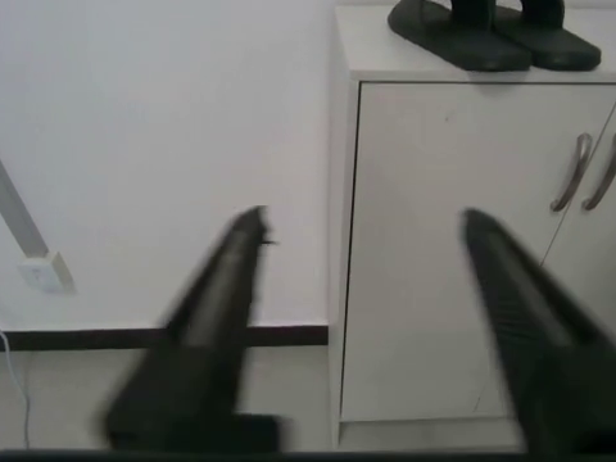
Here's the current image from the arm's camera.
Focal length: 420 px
Q: Distance from the black slippers at pixel [496, 31] to the spot at [540, 252]? No need to be exact. Write numbers in words.
A: twenty-three centimetres
Q: Distance from the spot at [365, 166] to the spot at [289, 123]? No need to be exact. Write numbers in words.
A: twenty-seven centimetres
Q: Distance from the spot at [417, 371] to the spot at [140, 66]? No need to be exact. Write numbers in words.
A: fifty-six centimetres
Q: Distance from the spot at [253, 123] to the spot at [427, 440]? No need to be exact. Write numbers in words.
A: sixty-four centimetres
Q: Report the depth value at the black slippers at pixel [496, 31]. No need to be exact. Write numbers in words.
A: thirty-seven centimetres
